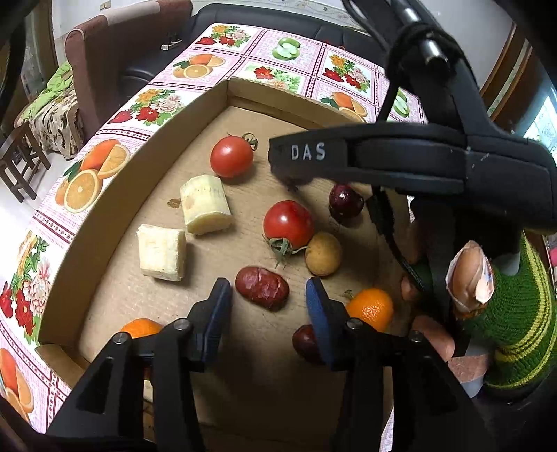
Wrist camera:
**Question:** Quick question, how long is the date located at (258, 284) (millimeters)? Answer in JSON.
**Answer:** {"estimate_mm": 32}

